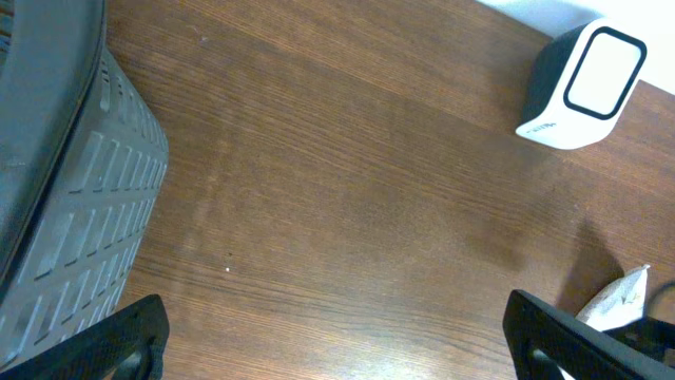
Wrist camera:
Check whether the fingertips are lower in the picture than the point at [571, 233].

yes

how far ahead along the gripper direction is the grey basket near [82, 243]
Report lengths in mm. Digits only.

69

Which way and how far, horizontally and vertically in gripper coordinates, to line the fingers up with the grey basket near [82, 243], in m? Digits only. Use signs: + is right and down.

(-0.127, 0.025)

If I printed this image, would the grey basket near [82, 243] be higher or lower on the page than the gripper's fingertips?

higher

